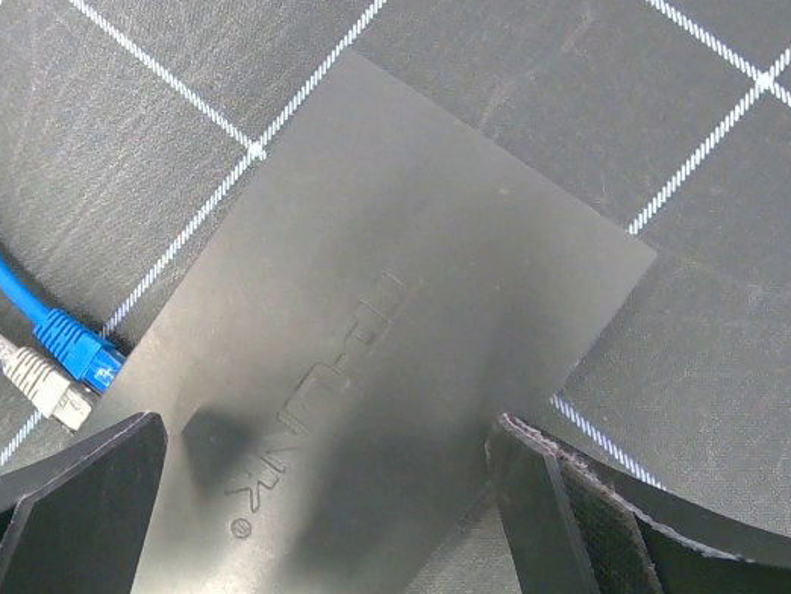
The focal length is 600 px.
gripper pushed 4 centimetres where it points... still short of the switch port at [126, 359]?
Nope.
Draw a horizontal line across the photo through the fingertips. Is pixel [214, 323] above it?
Yep.
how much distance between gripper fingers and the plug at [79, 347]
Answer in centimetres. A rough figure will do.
8
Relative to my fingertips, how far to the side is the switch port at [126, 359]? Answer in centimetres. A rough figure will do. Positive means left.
6
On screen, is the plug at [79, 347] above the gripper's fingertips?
Yep.
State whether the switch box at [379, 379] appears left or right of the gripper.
right
